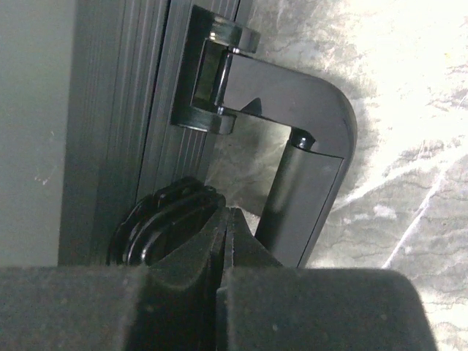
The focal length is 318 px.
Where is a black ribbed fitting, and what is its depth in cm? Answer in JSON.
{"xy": [159, 230], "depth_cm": 10.9}
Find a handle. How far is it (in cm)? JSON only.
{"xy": [305, 153], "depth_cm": 11.7}
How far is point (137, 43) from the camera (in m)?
0.080
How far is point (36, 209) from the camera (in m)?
0.077
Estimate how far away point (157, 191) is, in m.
0.115
